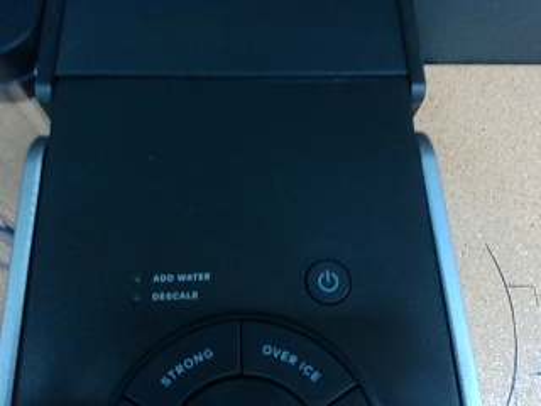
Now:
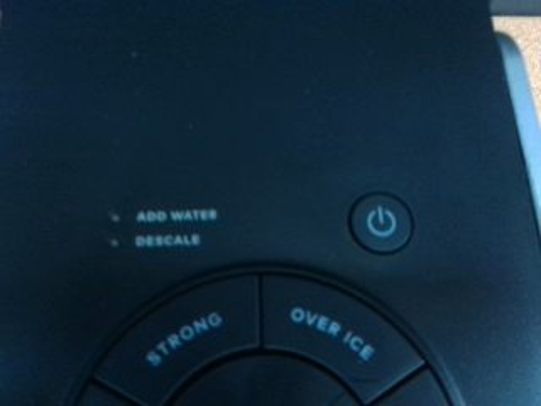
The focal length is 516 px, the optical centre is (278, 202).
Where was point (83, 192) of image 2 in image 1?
[114, 260]
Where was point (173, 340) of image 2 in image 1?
[179, 368]
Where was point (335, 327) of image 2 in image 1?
[293, 358]
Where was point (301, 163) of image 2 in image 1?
[272, 237]
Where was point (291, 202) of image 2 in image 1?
[264, 266]
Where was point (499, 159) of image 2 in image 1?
[415, 234]
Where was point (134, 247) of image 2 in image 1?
[151, 301]
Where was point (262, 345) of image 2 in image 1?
[242, 372]
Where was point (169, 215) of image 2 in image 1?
[176, 277]
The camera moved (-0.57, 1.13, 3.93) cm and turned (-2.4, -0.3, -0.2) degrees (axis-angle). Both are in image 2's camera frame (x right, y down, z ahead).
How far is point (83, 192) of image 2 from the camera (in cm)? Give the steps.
Same point in image 1: (114, 260)
Lens distortion: small
With the camera's turn undone = (114, 260) rotated by (2.4, 0.3, 0.2) degrees = (117, 238)
Shift in y = 238 - 192 = 46 px
Pixels from centre = 238 - 202 = 36 px
Depth = (focal length * move down - pixels from centre * move ahead) / shift = (516 * 1.13 - 36 * 3.93) / 46 = (583.08 - 141.48) / 46 = 441.6 / 46 = 9.6 cm
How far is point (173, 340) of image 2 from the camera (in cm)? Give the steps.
Same point in image 1: (179, 368)
Lens distortion: small
With the camera's turn undone = (179, 368) rotated by (2.4, 0.3, 0.2) degrees = (182, 344)
Shift in x = 182 - 173 = 9 px, too small to triangulate
Depth ≈ 8.8 cm
